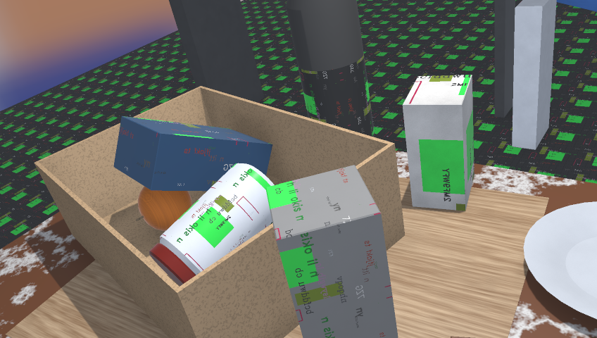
1. i need the depth for the spot at pixel (443, 296)
(in cm)
It's roughly 49 cm from the lens.
2. What is the distance between the camera and the jar at pixel (215, 224)? (in cm)
53 cm.
3. Given the spot at pixel (451, 98) and the spot at pixel (148, 220), return the one closer to the camera.
Going with the spot at pixel (451, 98).
